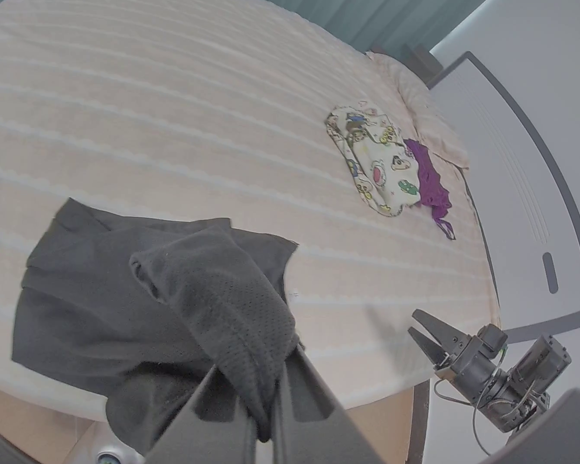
(1) What is the range offset of pixel (299, 101) behind pixel (169, 343) in m? Number only.
Solution: 0.301
(2) Report the depth value at pixel (360, 163). Measure in m. Number only.
Solution: 0.483
(3) How far do you reckon pixel (169, 343) is from pixel (373, 135) in m? Number only.
Solution: 0.540
(4) Estimate depth: pixel (114, 79). Measure in m. Number only.
Solution: 0.267
(5) Pick the farther one: pixel (355, 93) or pixel (373, 135).
Solution: pixel (355, 93)
